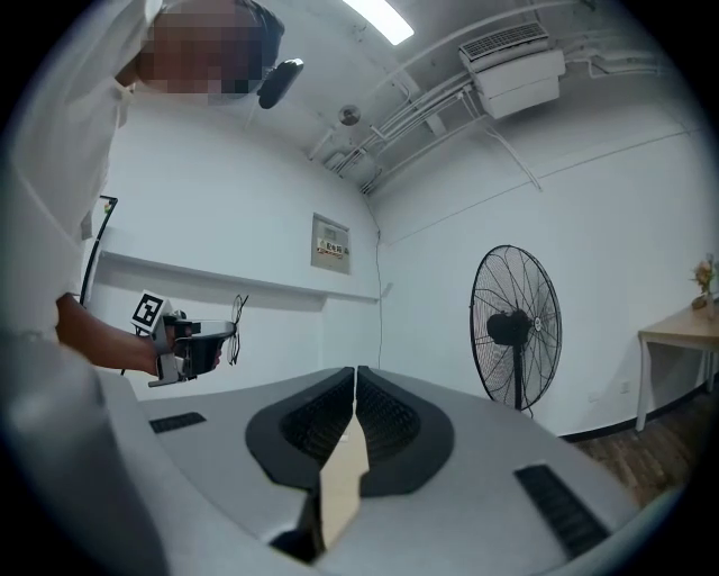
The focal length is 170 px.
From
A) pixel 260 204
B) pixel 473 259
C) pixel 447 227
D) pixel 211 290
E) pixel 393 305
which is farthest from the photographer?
pixel 393 305

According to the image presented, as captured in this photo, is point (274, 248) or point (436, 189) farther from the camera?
point (436, 189)

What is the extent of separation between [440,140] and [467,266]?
1530 millimetres

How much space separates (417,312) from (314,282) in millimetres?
1018

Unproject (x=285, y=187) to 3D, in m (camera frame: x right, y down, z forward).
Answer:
(-0.690, -0.892, 1.356)

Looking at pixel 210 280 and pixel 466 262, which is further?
pixel 466 262

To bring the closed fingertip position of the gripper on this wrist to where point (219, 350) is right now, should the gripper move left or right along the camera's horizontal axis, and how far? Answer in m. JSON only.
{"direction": "left", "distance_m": 0.265}

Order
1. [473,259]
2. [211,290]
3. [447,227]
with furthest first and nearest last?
[447,227], [473,259], [211,290]

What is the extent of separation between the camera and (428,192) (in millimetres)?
1720

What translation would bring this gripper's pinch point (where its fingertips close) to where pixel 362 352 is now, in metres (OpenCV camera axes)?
(0.012, 0.595, 1.474)

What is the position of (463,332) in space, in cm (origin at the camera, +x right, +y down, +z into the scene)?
(86.7, 40.1, 130.6)

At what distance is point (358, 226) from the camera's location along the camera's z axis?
77.33 inches

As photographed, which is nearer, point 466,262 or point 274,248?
point 274,248

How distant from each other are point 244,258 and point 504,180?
2.246 metres

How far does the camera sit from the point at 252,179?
1127 mm

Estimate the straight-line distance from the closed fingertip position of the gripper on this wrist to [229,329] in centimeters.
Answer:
28.3

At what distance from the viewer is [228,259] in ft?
2.995

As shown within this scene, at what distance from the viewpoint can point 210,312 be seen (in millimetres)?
874

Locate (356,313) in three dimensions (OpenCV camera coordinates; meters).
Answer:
(-0.050, 0.274, 1.659)

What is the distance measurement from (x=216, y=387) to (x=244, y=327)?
1.417 ft

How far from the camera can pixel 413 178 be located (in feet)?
6.114

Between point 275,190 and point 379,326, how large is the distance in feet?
5.490

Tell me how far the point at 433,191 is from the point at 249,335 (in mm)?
2185

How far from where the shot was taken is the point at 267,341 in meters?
1.099

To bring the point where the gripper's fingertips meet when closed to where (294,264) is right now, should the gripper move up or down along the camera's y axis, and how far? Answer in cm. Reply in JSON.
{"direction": "up", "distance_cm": 21.0}

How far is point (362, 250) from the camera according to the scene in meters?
1.879

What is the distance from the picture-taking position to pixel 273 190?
1.259m
